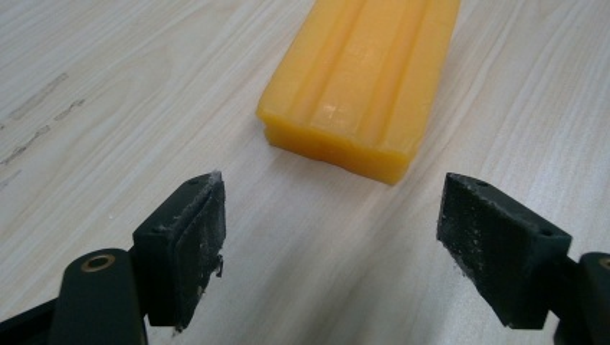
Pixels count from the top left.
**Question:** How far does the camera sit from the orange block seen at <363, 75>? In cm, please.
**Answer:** Approximately 14.0 centimetres.

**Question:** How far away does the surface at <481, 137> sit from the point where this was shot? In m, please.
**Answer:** Approximately 0.158 metres.

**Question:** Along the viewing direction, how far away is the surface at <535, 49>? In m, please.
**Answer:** Approximately 0.180 metres.

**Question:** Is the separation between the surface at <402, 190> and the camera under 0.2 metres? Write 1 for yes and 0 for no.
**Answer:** 1

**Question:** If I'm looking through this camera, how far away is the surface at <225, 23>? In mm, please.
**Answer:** Approximately 204 millimetres.

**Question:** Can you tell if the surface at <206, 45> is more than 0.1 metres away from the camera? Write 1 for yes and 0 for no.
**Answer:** 1

